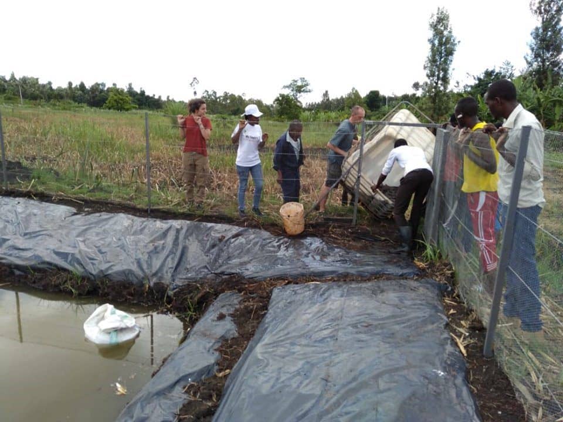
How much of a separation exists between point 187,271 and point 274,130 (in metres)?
6.53

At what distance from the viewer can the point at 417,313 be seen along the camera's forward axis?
128 inches

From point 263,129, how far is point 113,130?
10.4ft

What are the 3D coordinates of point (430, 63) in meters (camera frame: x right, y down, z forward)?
(5.92, -5.85, 17.50)

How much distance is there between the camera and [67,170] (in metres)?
7.30

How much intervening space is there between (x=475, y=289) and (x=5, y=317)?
4.28m

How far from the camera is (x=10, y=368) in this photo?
3408 millimetres

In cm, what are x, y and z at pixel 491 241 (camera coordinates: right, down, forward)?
(157, 23, 329)

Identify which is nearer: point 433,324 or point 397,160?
point 433,324

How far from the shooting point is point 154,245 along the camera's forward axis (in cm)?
504

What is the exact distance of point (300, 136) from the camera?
580 cm

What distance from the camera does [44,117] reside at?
9484 millimetres

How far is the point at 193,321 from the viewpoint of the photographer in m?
4.27

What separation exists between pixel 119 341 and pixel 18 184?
14.4ft

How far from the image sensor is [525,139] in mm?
2465

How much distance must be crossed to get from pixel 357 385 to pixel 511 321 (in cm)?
104

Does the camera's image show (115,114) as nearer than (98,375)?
No

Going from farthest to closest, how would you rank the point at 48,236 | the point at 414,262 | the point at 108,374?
the point at 48,236 → the point at 414,262 → the point at 108,374

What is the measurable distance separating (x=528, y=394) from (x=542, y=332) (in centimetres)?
34

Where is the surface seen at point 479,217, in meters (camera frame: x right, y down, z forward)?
(1.55, 0.05, 3.45)

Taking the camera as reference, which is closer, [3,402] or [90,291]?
[3,402]

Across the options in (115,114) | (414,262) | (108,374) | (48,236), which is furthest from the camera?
(115,114)

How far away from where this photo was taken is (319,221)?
5684 millimetres
